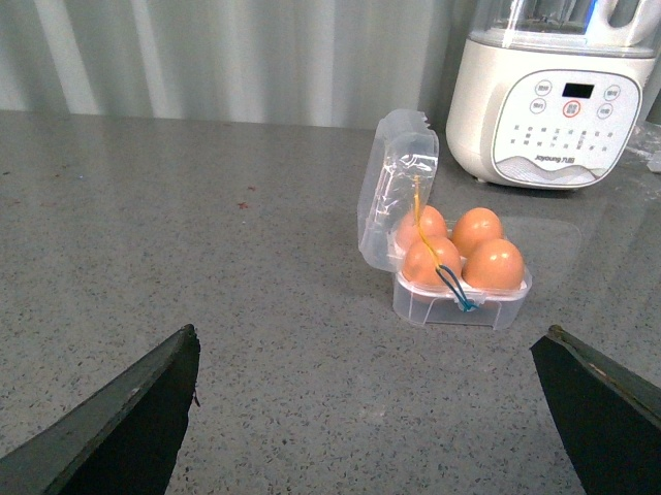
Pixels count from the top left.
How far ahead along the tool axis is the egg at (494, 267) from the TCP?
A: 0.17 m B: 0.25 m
A
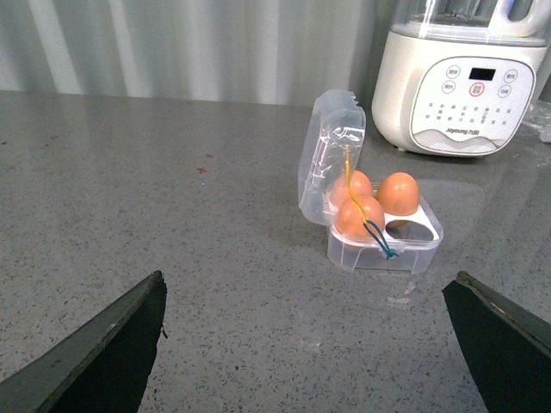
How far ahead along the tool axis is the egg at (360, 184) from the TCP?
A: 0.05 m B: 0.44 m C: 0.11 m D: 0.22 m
D
